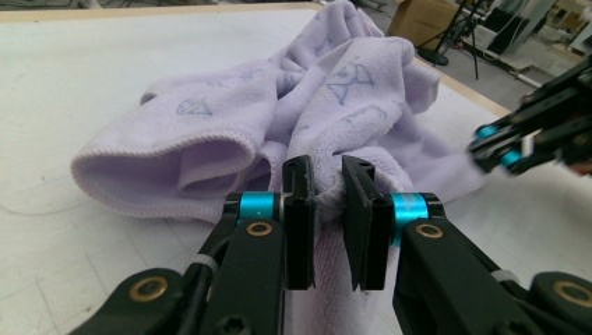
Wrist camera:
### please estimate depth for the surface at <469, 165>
23.3 cm

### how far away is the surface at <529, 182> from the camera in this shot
30.0 cm

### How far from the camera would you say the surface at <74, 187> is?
17.1 cm

